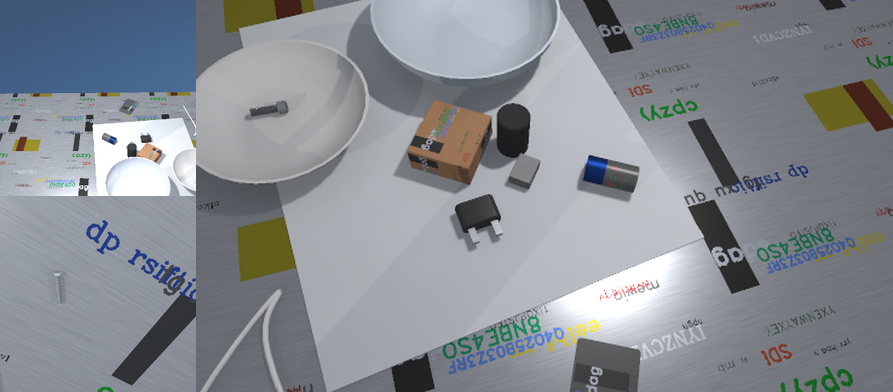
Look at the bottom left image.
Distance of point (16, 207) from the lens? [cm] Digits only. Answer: 16.4
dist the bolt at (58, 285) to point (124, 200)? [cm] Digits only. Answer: 6.6
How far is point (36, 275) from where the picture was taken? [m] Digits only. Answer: 0.181
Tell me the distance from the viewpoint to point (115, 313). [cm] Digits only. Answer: 19.6
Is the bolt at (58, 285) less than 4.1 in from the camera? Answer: Nope
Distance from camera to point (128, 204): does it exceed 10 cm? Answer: Yep
